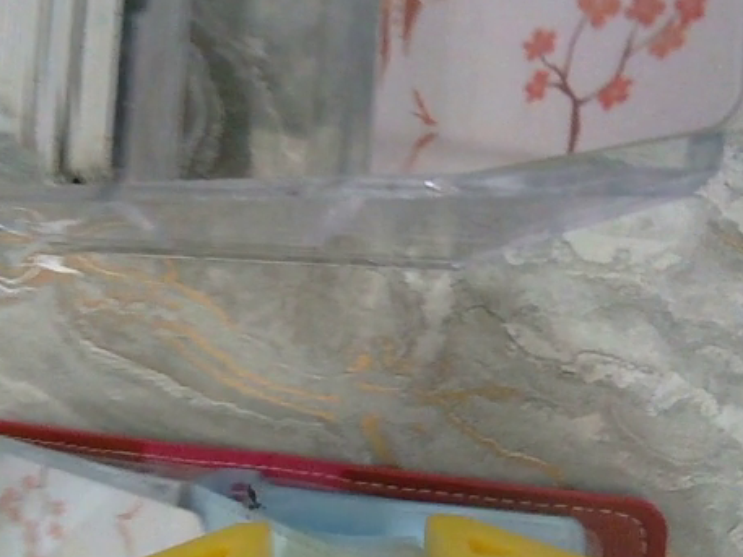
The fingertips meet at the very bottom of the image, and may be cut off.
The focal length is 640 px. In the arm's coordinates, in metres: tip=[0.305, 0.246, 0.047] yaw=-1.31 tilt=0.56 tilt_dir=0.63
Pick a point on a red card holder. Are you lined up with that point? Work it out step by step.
Red card holder: pixel (626, 531)
Going straight down, the gripper lands at: (363, 530)
Error right in the image ≈ 0.044 m
Error up in the image ≈ -0.005 m
Image right, in the arm's axes = (cos(yaw), sin(yaw)) = (cos(-1.31), sin(-1.31)) = (0.258, -0.966)
Image up, in the arm's axes = (-sin(yaw), cos(yaw)) = (0.966, 0.258)
Move = error right * image right + error up * image up = 0.044 * (0.258, -0.966) + (-0.005) * (0.966, 0.258) = (0.007, -0.044) m
Goal = tip + move = (0.305, 0.246) + (0.007, -0.044) = (0.312, 0.202) m
Distance to move = sqrt(0.007^2 + (-0.044)^2) = 0.045 m
Lined up (within 0.02 m)? 0.045 >= 0.02, so no
